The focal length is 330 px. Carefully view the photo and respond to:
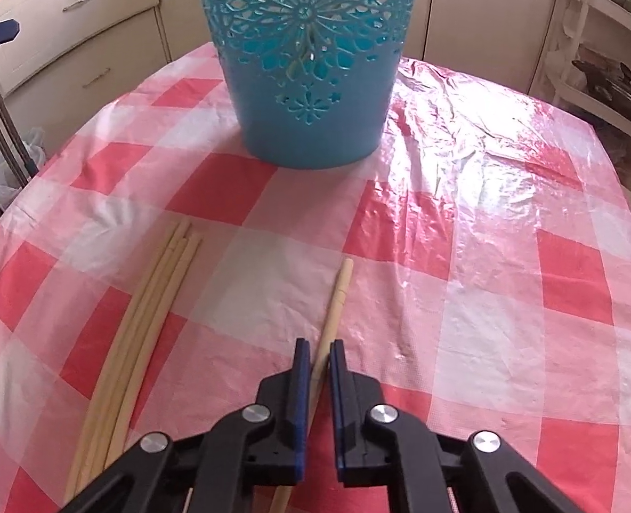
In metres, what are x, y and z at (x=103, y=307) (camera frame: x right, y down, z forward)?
(-0.109, 0.025, 0.142)

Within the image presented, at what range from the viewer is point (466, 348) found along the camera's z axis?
12.7 cm

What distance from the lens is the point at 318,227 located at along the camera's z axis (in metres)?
0.170

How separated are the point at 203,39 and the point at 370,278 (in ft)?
4.661

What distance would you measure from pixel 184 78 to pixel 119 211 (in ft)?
0.641

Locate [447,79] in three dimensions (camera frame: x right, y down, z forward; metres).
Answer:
(0.134, -0.182, 0.281)

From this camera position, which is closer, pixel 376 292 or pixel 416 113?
pixel 376 292

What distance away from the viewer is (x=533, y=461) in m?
0.093

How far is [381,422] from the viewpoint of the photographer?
71 mm

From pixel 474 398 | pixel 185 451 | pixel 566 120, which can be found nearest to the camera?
pixel 185 451

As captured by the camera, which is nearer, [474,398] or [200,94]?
[474,398]

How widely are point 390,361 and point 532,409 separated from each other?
0.229ft

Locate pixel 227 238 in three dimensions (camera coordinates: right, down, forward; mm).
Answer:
(-46, -9, 167)

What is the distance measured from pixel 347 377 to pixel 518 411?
0.269ft

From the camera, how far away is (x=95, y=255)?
0.533 feet

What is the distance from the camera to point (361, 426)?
7.4 centimetres

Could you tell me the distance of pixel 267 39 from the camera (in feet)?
0.418

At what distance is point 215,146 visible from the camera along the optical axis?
0.713ft

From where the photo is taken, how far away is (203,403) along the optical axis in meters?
0.116

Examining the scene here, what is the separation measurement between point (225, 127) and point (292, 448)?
0.746 ft

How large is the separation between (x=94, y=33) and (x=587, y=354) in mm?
1446

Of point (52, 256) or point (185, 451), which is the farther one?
point (52, 256)

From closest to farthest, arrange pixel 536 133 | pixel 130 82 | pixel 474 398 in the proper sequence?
pixel 474 398
pixel 536 133
pixel 130 82
